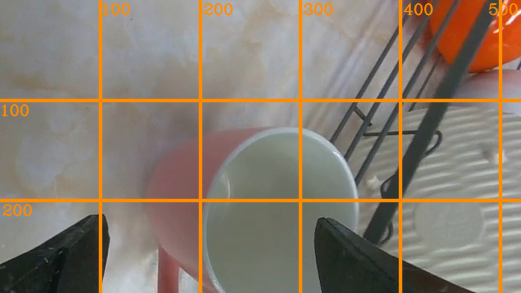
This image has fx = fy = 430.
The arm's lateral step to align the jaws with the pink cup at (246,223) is 2.2 cm right.
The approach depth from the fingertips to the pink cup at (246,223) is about 5.7 cm.
